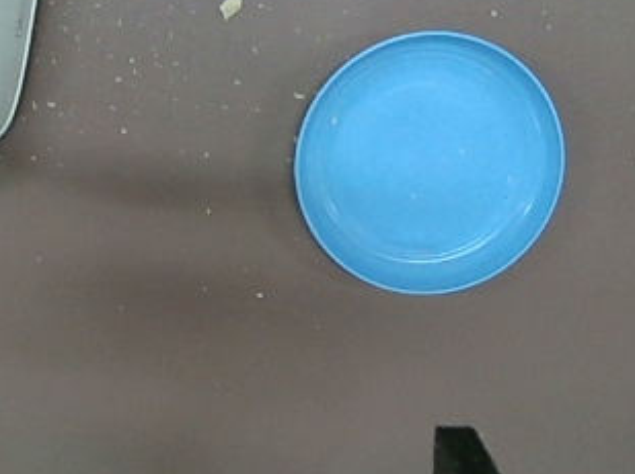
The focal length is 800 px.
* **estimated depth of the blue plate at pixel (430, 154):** 24 inches
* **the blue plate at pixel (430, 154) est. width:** 8 inches
